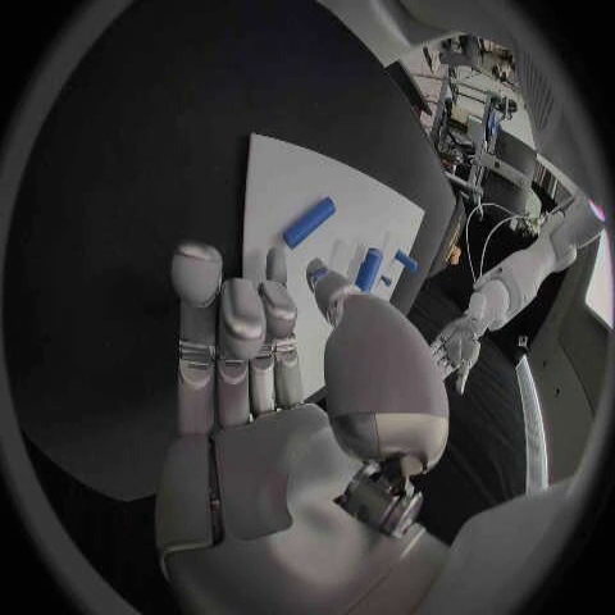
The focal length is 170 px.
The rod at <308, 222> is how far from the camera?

14.1 centimetres.

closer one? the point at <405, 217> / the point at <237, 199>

The point at <237, 199>.

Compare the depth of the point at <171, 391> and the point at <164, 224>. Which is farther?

The point at <171, 391>.

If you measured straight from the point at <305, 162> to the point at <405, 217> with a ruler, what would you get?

23.1 centimetres.

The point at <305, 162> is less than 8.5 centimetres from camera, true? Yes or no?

No.

